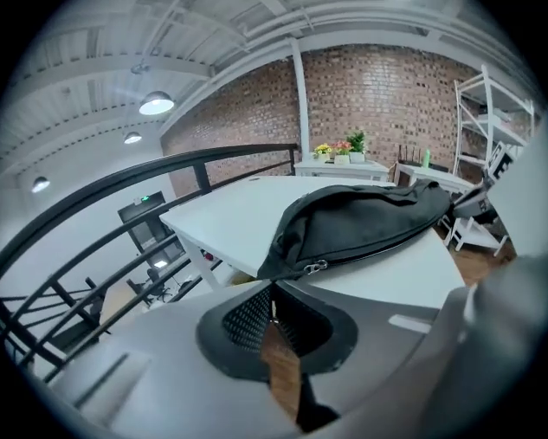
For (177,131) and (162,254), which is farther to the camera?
(162,254)

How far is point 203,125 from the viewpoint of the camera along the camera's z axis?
238.3 cm

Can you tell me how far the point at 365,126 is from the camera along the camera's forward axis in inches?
48.29

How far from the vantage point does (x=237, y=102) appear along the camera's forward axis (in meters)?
1.809

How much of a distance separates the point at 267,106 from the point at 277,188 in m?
2.011

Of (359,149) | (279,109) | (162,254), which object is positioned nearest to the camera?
(359,149)

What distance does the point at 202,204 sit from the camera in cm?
45.4

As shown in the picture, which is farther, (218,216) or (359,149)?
(359,149)

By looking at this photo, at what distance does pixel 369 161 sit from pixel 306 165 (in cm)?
64.5

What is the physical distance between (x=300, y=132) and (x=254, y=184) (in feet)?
5.245

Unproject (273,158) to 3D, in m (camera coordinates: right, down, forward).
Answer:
(-0.015, -1.041, 2.080)

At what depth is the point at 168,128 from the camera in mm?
3047

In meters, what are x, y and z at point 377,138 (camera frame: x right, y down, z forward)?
(1.295, -1.021, 1.222)

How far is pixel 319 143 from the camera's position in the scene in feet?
5.321

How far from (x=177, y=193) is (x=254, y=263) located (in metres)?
6.079

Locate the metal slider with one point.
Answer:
[314, 267]

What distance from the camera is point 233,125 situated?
2.094 meters

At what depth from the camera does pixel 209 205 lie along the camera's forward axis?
1.427 ft
